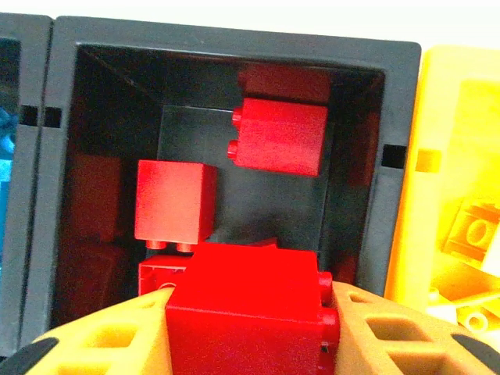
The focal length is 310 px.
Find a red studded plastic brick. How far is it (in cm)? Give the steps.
Position in the image: (242, 285)
Edges: (166, 309), (334, 309)
Apparent span = 334 - 166 = 168 px
Physical span ≈ 4.0 cm
Distance = focal length × physical span / apparent span = 310 × 4.0 / 168 = 7.4 cm
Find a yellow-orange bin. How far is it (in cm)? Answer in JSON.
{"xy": [406, 195], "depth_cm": 9.3}
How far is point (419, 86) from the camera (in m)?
0.096
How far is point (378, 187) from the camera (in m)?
0.094
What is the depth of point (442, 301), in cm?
13.8
